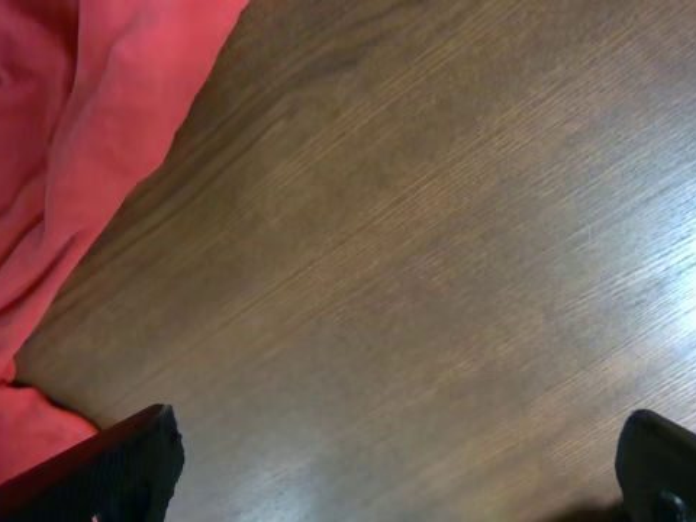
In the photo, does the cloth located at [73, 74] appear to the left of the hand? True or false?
True
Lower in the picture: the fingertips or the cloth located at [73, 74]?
The fingertips
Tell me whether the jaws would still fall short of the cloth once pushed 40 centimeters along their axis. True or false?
False
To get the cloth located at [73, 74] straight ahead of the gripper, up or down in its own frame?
Up
